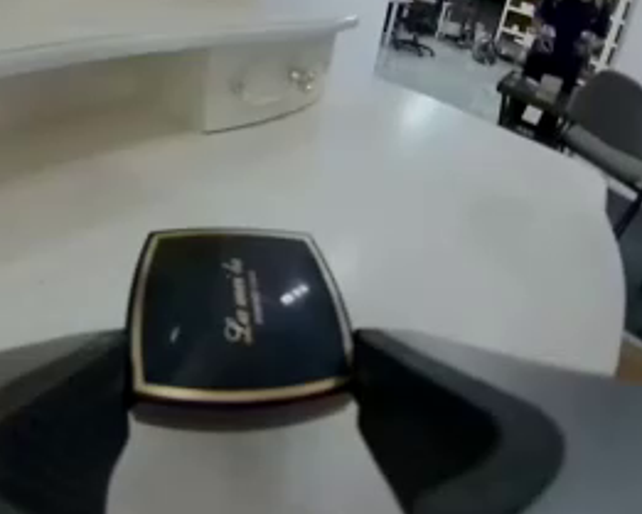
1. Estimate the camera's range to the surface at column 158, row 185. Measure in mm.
219 millimeters
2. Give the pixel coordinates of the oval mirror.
I don't see an oval mirror.
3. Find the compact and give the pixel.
column 237, row 316
